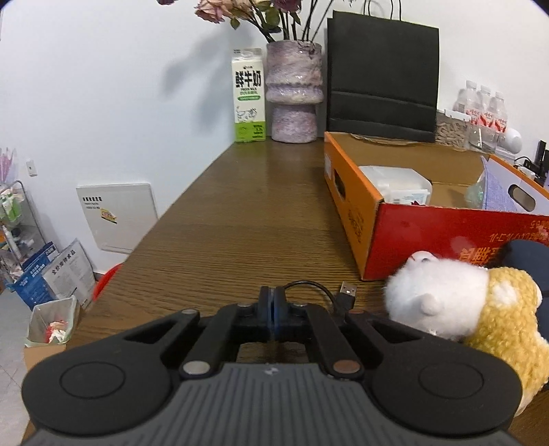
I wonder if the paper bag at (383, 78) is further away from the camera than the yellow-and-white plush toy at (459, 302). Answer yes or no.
yes
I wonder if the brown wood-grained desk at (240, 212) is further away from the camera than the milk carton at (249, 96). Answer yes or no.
no
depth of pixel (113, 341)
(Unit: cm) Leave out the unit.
6.2
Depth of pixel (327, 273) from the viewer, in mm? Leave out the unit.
210
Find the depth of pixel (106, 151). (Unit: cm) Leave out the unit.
76.7
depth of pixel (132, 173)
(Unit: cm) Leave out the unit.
80.1
